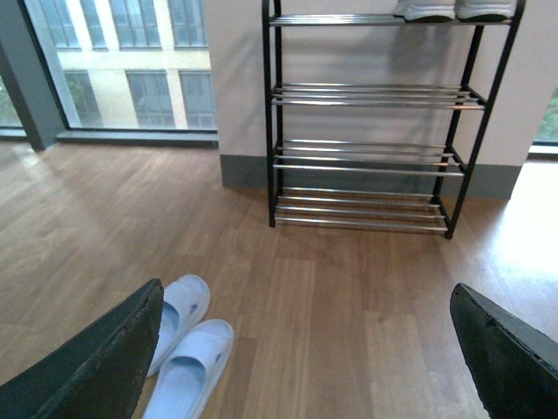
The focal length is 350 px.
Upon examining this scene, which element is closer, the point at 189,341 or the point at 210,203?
the point at 189,341

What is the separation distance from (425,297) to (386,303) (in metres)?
0.092

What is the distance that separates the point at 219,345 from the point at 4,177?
48.97 inches

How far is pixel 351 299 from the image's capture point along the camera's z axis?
2.556 feet

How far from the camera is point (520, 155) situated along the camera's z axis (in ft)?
3.419

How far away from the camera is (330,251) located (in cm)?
92.2

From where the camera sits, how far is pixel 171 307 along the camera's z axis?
25.89 inches

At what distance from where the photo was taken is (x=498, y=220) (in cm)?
103.1

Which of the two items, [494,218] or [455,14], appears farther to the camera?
[494,218]

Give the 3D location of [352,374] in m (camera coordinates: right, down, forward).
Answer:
(0.134, 0.293, 0.632)

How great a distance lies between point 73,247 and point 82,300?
229mm

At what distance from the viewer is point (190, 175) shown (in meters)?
1.320

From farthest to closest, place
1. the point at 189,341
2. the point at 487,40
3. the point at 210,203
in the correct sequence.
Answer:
the point at 210,203
the point at 487,40
the point at 189,341

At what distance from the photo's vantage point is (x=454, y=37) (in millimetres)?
863

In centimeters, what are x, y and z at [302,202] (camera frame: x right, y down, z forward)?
(7.4, -3.5, 112.0)

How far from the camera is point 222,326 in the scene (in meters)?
0.658

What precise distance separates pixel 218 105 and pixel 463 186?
741 millimetres

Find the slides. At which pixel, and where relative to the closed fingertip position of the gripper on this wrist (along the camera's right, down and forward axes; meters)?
(184, 350), offset (-0.172, 0.214, 0.497)

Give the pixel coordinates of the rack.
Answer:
[271,113]
